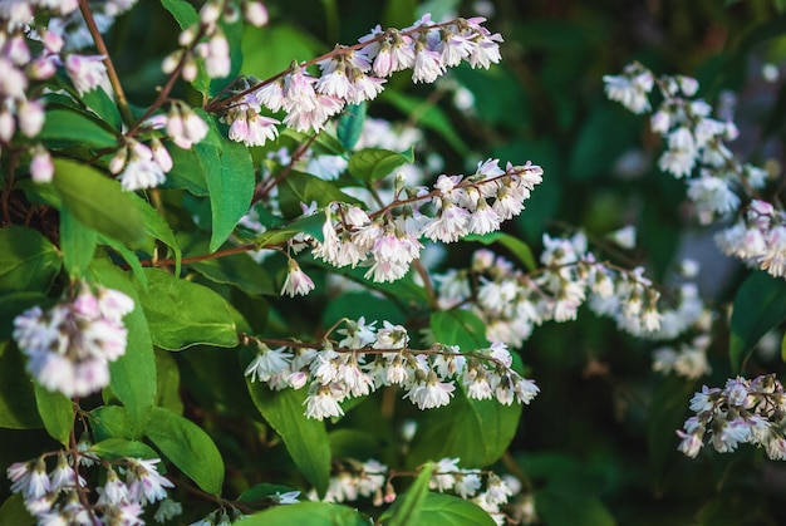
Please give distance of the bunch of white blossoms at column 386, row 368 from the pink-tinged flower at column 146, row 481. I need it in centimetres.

Around 11.4cm, point to point.

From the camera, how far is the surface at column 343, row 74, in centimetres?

Roughly 57.6cm.

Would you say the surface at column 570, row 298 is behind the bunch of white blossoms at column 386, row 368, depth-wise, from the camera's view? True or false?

true

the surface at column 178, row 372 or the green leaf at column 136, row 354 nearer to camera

The green leaf at column 136, row 354 is closest.

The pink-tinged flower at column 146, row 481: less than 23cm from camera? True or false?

false

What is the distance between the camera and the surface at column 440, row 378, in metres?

About 0.600m.

